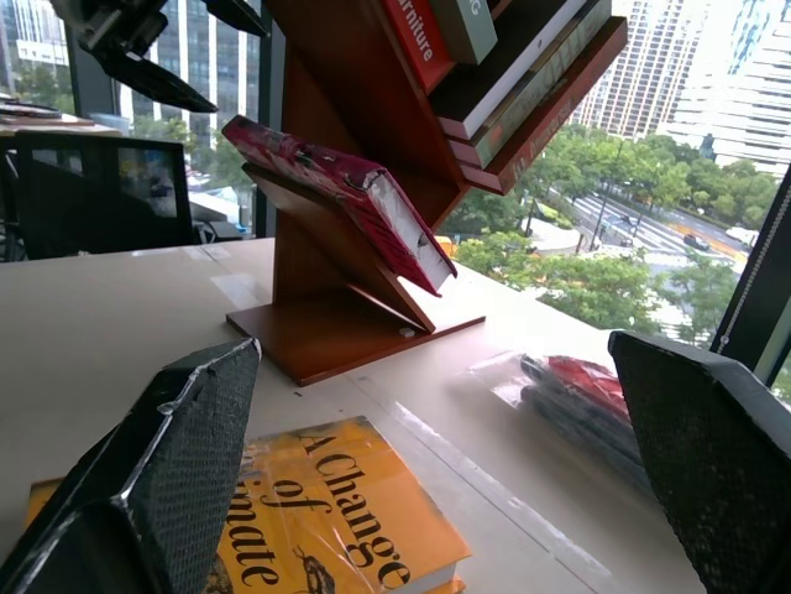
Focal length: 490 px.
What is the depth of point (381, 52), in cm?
39.6
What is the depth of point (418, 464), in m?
0.358
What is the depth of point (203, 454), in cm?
7.3
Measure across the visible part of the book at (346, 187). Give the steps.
True size ≈ 19.8 cm
Edge pixels: (270, 129), (456, 271)
Apparent size = √((456 − 270)² + (271 − 129)²) = 234 px
